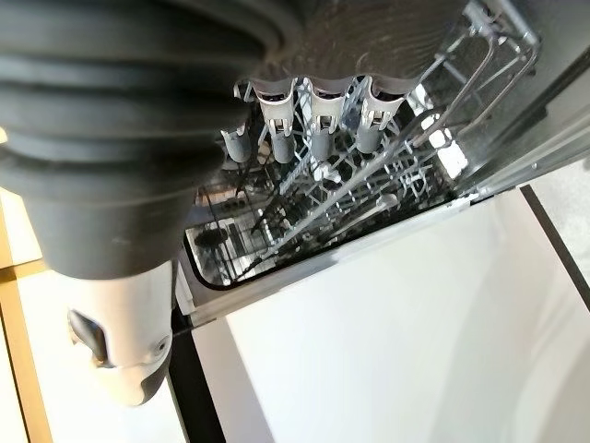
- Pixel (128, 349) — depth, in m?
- approx. 0.079 metres
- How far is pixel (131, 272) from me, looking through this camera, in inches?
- approx. 2.6 inches
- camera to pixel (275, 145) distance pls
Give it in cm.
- approx. 19.4 centimetres
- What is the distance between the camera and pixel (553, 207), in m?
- approx. 0.667 metres
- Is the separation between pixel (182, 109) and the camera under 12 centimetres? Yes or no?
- yes
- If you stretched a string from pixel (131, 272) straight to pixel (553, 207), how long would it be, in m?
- approx. 0.896 metres
